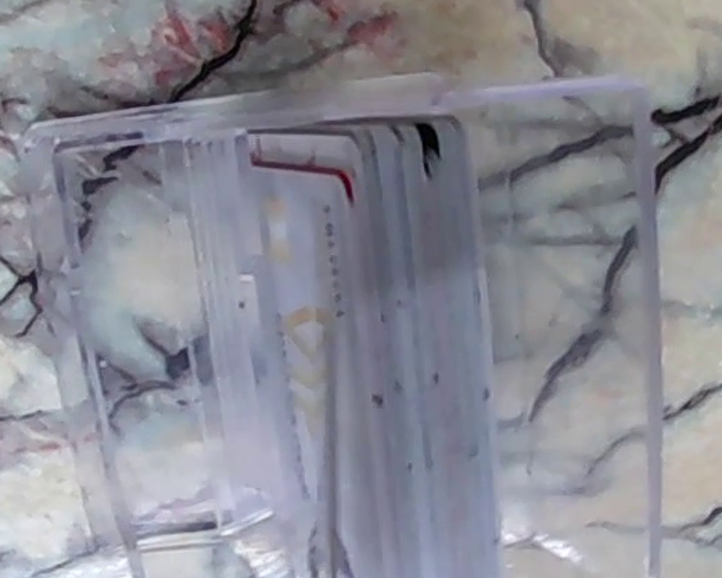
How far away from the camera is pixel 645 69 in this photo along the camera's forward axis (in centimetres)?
20.9

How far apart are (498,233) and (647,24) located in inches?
2.42

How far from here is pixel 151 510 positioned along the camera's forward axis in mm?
220

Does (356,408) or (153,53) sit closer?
(356,408)

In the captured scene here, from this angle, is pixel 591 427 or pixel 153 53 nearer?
pixel 153 53

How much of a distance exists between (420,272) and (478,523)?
4.5 cm

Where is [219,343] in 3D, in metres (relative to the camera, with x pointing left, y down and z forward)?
(0.032, 0.013, 0.212)

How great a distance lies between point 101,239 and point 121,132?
0.024 metres

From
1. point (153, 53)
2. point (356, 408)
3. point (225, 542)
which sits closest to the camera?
point (356, 408)

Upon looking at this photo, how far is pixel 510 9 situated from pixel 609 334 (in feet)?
0.267

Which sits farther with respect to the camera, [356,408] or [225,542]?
[225,542]

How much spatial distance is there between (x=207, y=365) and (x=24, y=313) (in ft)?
0.145

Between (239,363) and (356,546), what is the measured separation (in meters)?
0.071

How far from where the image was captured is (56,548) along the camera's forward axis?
0.721ft

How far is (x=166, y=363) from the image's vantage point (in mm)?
212

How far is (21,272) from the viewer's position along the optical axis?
0.204 m

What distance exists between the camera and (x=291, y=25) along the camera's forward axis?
7.81 inches

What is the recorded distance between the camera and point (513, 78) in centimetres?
20.6

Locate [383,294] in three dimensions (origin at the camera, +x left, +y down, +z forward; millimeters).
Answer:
(-3, 1, 142)

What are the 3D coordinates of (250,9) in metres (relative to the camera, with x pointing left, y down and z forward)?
(0.024, -0.061, 0.197)

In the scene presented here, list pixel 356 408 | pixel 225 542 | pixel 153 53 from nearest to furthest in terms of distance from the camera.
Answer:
pixel 356 408, pixel 153 53, pixel 225 542

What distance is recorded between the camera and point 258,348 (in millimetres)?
213

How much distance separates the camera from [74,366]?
0.689ft
